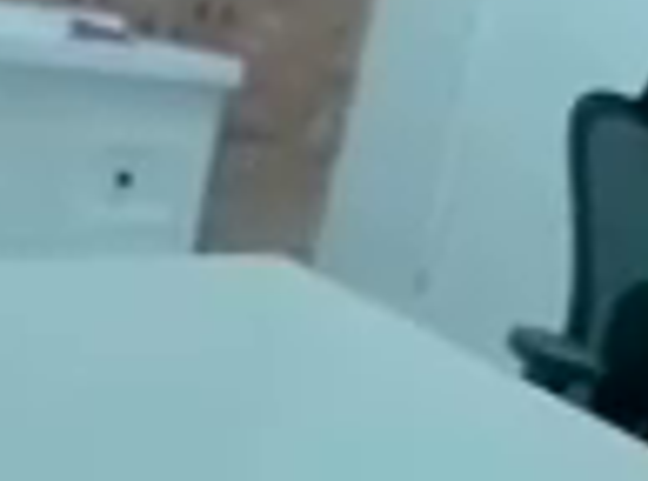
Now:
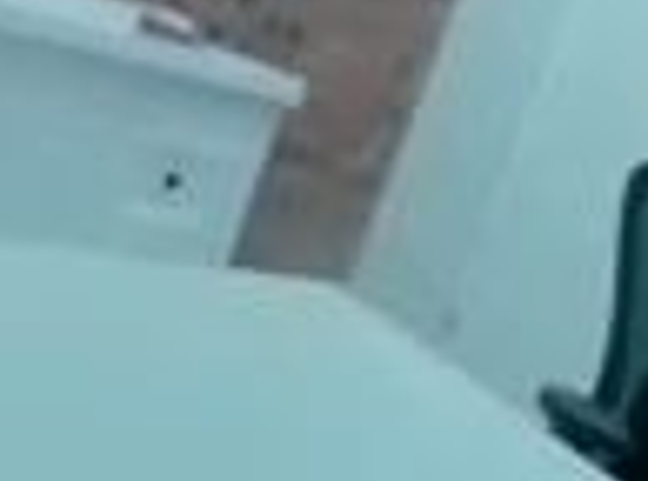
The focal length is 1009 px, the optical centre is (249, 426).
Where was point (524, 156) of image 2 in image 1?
[469, 104]
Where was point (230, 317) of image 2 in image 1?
[194, 306]
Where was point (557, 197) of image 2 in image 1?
[506, 138]
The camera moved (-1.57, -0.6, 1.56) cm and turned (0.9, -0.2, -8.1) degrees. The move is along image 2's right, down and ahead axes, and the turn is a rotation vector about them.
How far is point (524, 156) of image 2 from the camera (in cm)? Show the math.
Match in image 1: (469, 104)
Lens distortion: too large to triangulate
Depth ≈ 247.5 cm
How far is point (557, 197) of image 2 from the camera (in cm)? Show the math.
Match in image 1: (506, 138)
Lens distortion: too large to triangulate
Depth ≈ 240.2 cm
